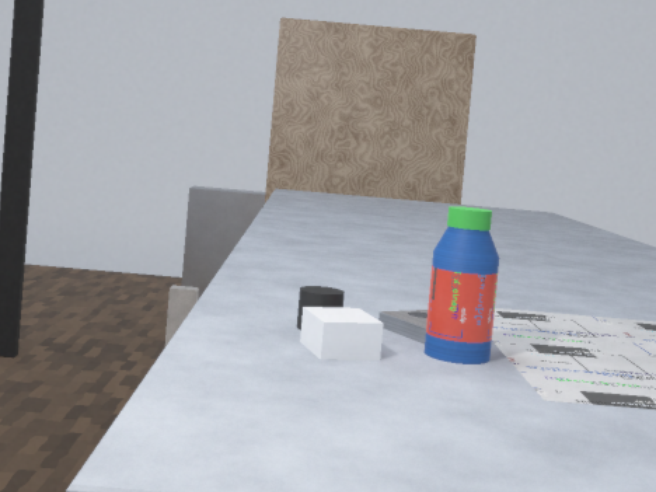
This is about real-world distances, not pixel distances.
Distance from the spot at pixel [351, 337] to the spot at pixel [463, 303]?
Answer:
roughly 8.0 cm
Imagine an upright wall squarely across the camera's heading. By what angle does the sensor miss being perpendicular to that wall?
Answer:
roughly 83°
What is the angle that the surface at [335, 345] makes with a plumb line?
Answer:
roughly 0°
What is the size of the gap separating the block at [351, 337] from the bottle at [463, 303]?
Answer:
roughly 4.0 cm
